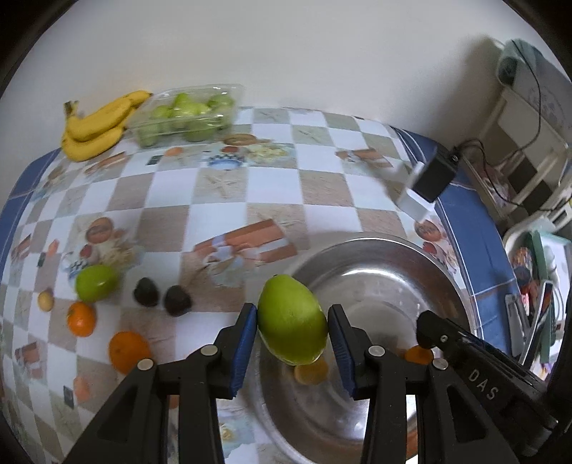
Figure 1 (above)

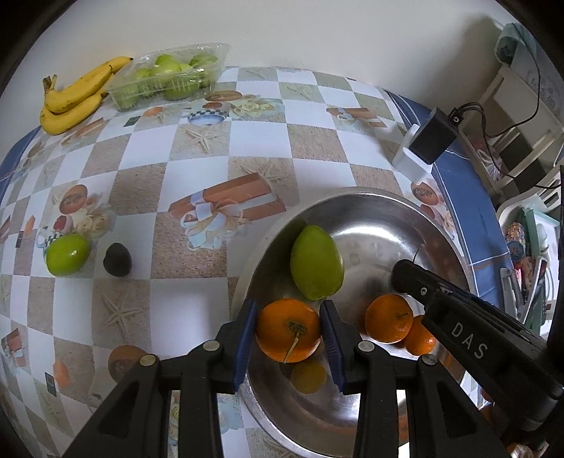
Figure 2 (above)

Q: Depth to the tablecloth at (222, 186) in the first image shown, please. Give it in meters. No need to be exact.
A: 0.25 m
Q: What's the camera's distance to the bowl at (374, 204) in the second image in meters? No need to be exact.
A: 0.18 m
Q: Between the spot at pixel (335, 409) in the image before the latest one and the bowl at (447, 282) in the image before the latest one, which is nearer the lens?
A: the spot at pixel (335, 409) in the image before the latest one
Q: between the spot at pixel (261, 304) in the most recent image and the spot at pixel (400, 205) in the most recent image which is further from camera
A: the spot at pixel (400, 205) in the most recent image
